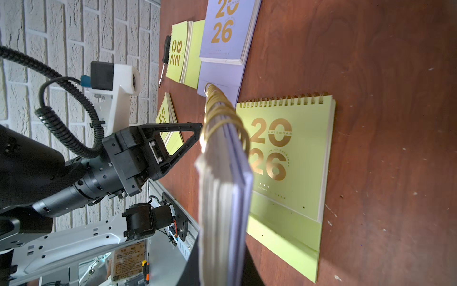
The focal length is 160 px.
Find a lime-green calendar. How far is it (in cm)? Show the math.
Pixel: (289, 126)
Edges: (270, 250), (286, 99)
Size in the image = √((286 − 270)² + (250 − 99)²) = 152 px
Physical size ≈ 21.0 cm
Depth = focal length × physical size ÷ size in the image = 160 × 21.0 ÷ 152 = 22.1 cm
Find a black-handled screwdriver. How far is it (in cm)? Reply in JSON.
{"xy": [169, 37], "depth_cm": 54.1}
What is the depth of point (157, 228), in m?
0.489
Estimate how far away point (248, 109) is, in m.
0.275
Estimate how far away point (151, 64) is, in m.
0.733
